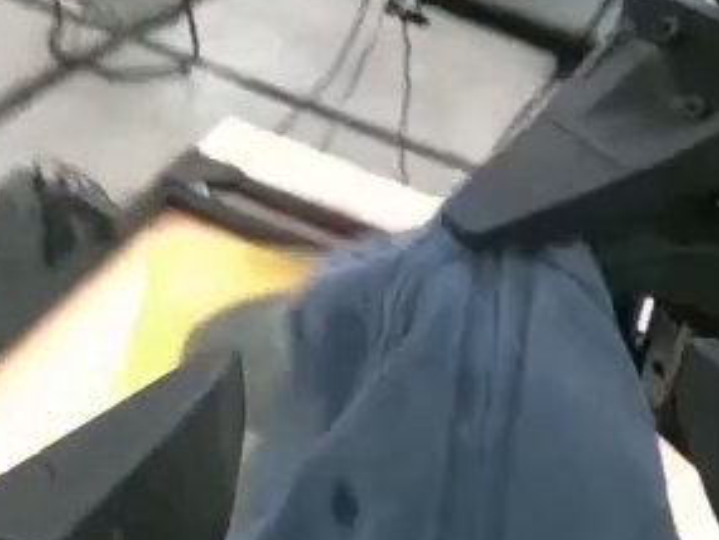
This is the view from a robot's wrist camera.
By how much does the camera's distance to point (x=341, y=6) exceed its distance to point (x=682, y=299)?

~3.27 m

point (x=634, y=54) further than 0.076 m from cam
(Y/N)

Y

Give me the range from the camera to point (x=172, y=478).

~0.08 m

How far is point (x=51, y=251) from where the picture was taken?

~0.73 m

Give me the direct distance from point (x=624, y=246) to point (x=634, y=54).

~0.05 m

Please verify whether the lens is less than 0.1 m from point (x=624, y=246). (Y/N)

N

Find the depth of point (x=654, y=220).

~0.17 m

